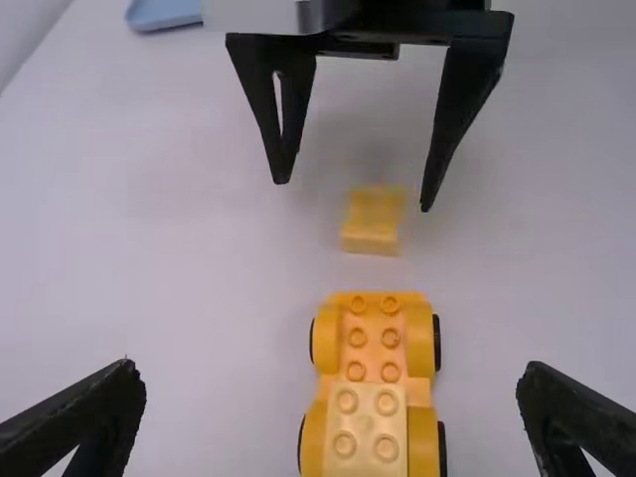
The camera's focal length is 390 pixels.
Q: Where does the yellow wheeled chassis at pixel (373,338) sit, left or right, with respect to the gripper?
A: Right
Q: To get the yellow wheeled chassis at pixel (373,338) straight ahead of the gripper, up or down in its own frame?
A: Down
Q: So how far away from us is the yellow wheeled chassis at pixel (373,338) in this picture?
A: 0.176 metres
